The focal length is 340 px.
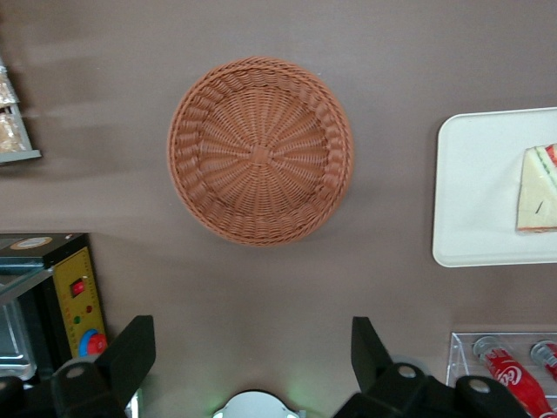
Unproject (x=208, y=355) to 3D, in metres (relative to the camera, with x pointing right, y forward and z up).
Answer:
(-0.151, 0.701, -0.296)

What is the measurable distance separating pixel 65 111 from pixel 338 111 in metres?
0.469

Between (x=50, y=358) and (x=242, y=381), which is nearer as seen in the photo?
(x=50, y=358)

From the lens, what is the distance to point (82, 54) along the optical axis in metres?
0.555

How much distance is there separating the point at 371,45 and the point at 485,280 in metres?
0.461

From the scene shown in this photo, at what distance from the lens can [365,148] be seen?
1.857 feet

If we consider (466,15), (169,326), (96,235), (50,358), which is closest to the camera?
(466,15)

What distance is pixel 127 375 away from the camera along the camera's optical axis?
4.80 inches

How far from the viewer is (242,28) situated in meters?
0.529

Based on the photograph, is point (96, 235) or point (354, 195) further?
point (96, 235)

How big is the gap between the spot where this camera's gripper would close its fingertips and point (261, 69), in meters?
0.425

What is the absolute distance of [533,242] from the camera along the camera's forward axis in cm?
59.0

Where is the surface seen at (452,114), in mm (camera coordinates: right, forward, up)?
(277, 543, 160)

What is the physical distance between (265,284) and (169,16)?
1.595ft

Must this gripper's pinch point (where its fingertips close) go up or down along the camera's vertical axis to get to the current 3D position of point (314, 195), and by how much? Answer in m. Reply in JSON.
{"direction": "up", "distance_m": 0.083}

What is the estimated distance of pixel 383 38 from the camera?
0.520 metres

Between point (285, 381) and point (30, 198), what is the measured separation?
61.8cm

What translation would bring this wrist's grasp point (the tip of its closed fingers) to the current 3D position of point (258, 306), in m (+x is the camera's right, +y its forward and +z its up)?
(-0.031, 0.498, -0.129)

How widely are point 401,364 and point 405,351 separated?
63.9cm

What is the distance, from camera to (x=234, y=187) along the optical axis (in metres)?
0.587

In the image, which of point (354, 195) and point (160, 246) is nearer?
point (354, 195)

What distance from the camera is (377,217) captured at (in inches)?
23.51

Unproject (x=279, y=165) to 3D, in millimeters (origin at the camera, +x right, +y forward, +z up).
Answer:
(-2, 568, 80)

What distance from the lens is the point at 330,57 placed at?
532 millimetres

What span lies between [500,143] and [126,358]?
619mm

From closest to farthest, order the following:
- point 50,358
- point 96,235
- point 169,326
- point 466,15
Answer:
point 466,15 < point 50,358 < point 96,235 < point 169,326

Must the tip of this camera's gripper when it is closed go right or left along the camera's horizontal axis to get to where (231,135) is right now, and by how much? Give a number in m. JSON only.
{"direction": "left", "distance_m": 0.069}
